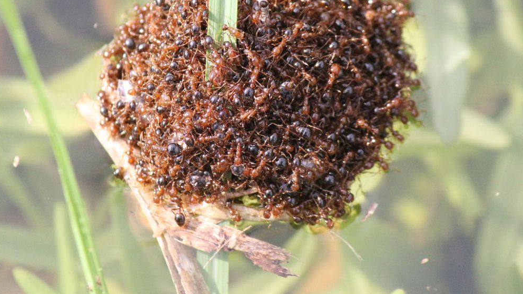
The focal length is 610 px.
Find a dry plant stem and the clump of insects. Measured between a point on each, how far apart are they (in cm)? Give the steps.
Dry plant stem: at (190, 232), depth ≈ 11.0 cm
Clump of insects: at (264, 87), depth ≈ 10.0 cm
Gap across the image ≈ 2.9 cm
Depth gap = 11.0 - 10.0 = 1.0 cm
Total distance = sqrt(gap across the image^2 + depth gap^2) = sqrt(2.9^2 + 1.0^2) = 3.1 cm
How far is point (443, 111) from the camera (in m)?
0.133
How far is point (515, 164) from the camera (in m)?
0.145
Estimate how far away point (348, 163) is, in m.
0.109
